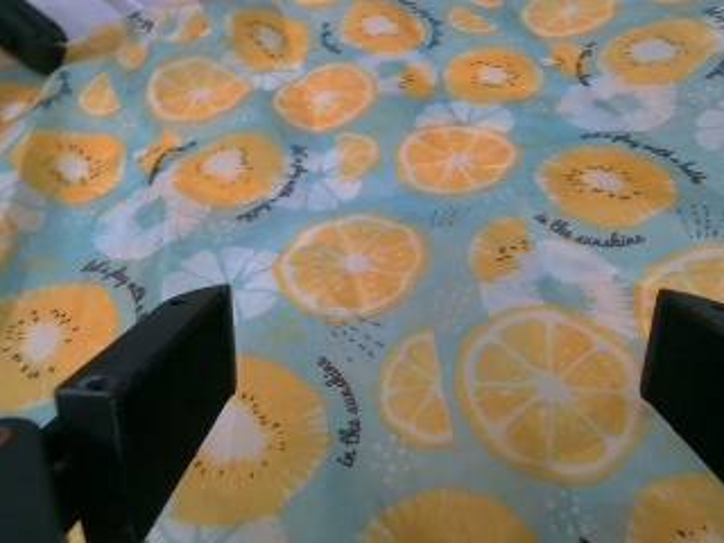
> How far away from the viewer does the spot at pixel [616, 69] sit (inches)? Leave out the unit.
9.2
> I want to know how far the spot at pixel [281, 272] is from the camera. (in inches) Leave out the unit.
6.9
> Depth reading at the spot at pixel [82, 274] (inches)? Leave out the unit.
7.4
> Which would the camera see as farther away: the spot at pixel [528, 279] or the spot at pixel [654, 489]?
spot at pixel [528, 279]
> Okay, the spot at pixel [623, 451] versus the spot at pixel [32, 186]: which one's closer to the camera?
spot at pixel [623, 451]
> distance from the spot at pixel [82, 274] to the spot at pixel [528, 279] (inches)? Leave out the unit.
6.3
